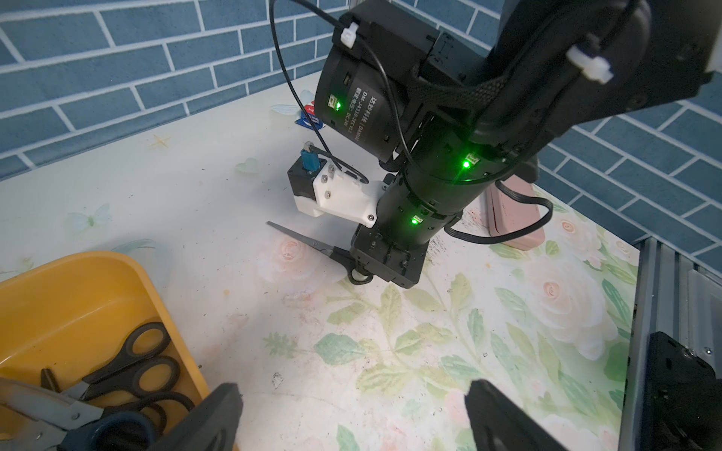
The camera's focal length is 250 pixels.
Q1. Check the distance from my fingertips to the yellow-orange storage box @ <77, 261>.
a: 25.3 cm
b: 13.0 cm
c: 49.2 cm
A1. a

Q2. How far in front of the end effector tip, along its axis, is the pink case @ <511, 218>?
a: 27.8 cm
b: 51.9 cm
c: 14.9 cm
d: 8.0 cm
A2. a

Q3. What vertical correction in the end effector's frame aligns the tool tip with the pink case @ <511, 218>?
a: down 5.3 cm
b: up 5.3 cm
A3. a

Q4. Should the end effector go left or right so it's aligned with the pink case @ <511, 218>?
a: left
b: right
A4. b

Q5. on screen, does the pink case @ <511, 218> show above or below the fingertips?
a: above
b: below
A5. a

